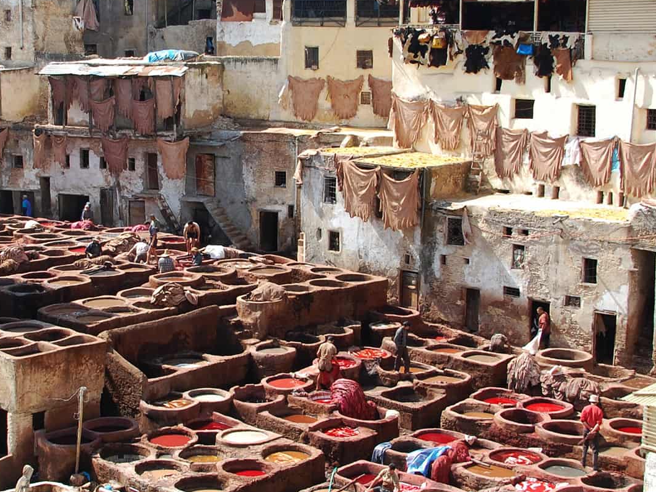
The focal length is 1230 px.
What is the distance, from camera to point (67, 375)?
2803 centimetres

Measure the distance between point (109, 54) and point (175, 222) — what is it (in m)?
12.9

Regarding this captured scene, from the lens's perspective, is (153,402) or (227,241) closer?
(153,402)

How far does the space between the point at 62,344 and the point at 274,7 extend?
25427mm

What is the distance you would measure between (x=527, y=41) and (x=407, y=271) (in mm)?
7931

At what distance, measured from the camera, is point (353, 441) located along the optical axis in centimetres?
2758

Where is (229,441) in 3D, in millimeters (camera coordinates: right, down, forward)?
(-2198, 4356, 27414)

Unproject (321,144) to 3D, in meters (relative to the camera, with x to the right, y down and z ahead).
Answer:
(-0.25, -3.63, 44.38)

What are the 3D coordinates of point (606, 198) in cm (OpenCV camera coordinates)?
(814, -140, 3690)

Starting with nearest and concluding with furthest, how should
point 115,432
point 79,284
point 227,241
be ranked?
point 115,432
point 79,284
point 227,241

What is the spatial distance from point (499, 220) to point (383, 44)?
1213cm

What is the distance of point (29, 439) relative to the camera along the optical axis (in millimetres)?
27477

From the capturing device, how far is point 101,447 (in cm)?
2716

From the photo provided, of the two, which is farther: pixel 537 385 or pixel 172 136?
pixel 172 136

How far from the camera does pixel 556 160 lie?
124 ft

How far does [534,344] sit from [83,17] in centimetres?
2884

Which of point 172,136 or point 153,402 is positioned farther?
point 172,136

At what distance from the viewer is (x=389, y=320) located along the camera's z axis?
120 ft

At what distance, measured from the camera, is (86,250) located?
3988cm

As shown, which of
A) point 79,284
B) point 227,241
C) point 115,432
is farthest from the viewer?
point 227,241

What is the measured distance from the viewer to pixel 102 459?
26.5 m

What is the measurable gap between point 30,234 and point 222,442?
18.0 m

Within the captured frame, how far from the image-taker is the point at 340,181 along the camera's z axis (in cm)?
4007
